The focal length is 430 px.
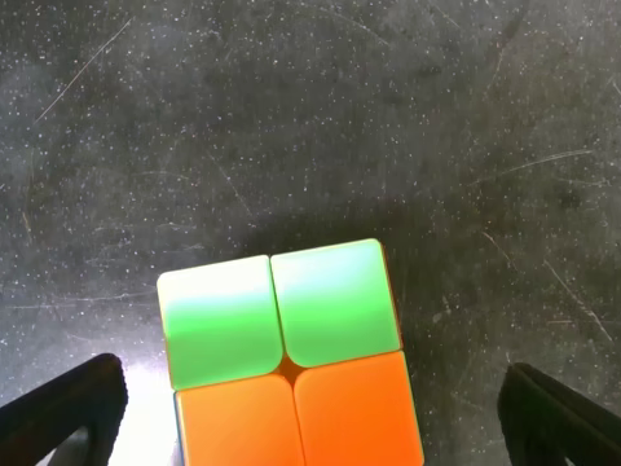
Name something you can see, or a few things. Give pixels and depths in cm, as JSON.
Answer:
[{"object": "colour cube", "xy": [281, 352], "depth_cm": 9.2}]

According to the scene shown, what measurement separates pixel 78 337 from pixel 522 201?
160mm

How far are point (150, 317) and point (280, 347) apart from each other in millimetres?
69

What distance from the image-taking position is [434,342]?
0.143m

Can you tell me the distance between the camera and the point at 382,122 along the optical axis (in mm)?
152

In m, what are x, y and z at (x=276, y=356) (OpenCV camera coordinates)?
(-0.007, 0.027, 0.092)

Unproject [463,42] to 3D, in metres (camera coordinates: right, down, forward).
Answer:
(0.057, -0.071, 0.156)

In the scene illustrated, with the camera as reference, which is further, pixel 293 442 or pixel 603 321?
pixel 603 321

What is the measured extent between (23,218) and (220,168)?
0.069 m

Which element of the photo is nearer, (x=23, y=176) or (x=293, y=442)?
(x=293, y=442)

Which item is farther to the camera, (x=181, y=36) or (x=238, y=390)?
(x=181, y=36)

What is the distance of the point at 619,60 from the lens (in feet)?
0.515

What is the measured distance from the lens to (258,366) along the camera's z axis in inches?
3.60

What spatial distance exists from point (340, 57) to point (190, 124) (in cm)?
5.9

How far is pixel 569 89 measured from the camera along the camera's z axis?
155 mm

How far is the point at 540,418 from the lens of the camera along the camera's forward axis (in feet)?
0.262

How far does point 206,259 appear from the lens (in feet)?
0.475

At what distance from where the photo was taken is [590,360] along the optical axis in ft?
0.471
